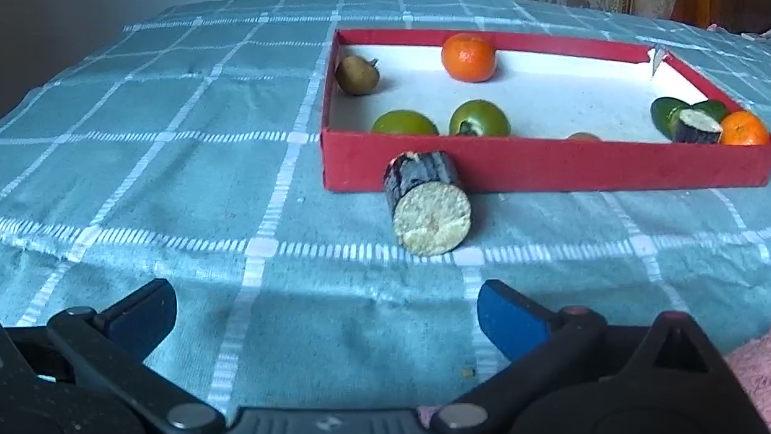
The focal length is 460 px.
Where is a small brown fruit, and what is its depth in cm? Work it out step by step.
Location: (357, 75)
Edges: (353, 95), (361, 57)
Size in the image = √((361 − 353)² + (95 − 57)²) = 39 px
Physical size ≈ 2.8 cm
Depth = focal length × physical size / size in the image = 460 × 2.8 / 39 = 33.0 cm
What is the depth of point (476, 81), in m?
0.345
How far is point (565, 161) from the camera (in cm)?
21.1
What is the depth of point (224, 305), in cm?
17.1
